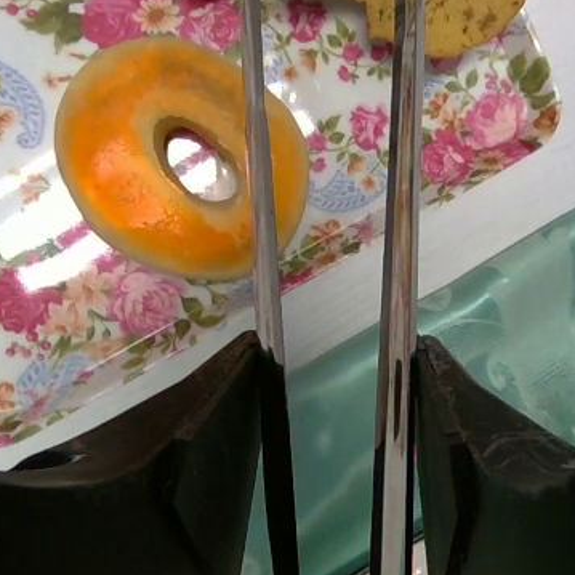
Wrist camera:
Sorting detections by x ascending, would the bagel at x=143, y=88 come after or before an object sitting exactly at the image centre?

before

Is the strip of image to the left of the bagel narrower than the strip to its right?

yes

